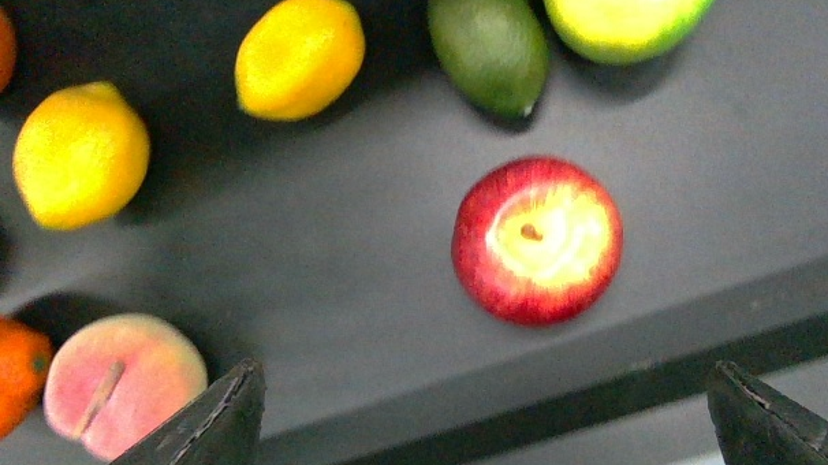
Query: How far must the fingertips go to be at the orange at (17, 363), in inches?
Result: Measured from the fingertips, the orange at (17, 363) is 14.1 inches away.
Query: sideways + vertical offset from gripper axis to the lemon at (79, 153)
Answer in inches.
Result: The sideways and vertical offset from the gripper's axis to the lemon at (79, 153) is 8.6 inches left and 1.3 inches down.
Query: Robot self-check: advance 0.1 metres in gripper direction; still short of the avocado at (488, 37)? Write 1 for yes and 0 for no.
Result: 1
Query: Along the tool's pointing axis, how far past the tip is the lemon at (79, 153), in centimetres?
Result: For the fingertips to be even with the lemon at (79, 153), the arm must advance 22.7 centimetres.
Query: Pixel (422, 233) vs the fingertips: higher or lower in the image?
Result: Pixel (422, 233) is higher in the image.
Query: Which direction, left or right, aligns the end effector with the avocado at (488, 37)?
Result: Relative to the gripper, the avocado at (488, 37) is on the right.
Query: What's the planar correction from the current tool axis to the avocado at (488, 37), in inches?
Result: In the end effector's frame, pointing the fingers straight at the avocado at (488, 37) calls for a shift of 0.7 inches right and 1.2 inches up.
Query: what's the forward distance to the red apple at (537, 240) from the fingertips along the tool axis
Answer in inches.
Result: The axial distance from the jaws to the red apple at (537, 240) is 5.8 inches.
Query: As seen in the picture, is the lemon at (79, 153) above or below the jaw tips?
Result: In the picture, the lemon at (79, 153) is above the jaw tips.
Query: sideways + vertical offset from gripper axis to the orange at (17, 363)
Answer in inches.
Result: The in-plane displacement from the gripper axis to the orange at (17, 363) amounts to 10.6 inches left and 6.0 inches down.
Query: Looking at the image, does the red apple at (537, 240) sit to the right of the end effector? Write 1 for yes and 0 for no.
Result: 1
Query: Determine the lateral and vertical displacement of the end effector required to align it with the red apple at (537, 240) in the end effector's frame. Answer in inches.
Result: Aligning the claw with the red apple at (537, 240) in gripper coordinates takes 1.5 inches right and 1.9 inches down.
